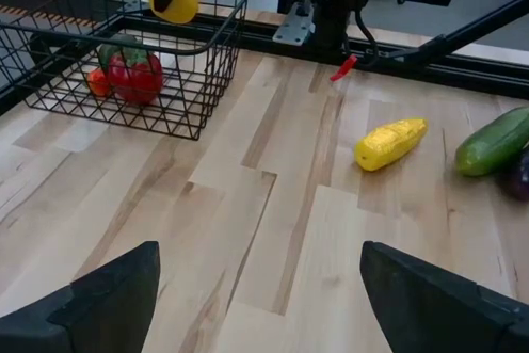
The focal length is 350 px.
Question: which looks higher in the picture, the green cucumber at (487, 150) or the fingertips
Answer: the green cucumber at (487, 150)

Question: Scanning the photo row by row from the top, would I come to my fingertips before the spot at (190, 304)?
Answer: yes

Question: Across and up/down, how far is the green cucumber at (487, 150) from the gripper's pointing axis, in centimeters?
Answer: right by 26.2, then down by 2.5

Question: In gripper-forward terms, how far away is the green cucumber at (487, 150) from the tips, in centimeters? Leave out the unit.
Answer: 26.3

